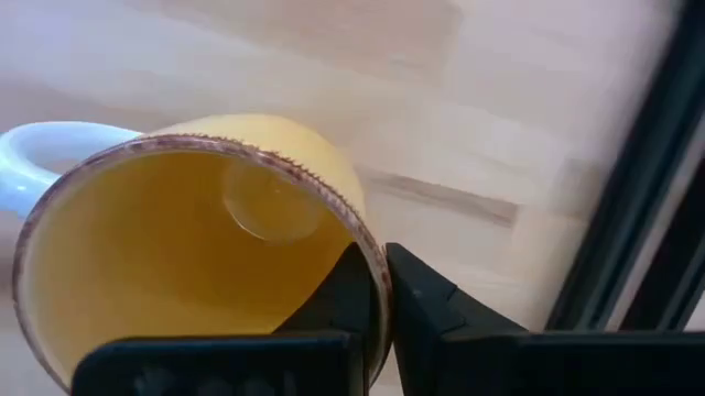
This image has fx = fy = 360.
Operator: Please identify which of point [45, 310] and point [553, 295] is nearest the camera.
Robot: Point [45, 310]
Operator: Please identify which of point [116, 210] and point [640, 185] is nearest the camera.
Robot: Point [116, 210]
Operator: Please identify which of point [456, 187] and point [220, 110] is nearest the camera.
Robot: Point [220, 110]
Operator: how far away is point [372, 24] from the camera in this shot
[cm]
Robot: 19.9 cm
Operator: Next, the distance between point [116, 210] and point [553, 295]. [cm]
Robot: 27.7 cm
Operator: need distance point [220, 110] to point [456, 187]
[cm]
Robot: 14.9 cm
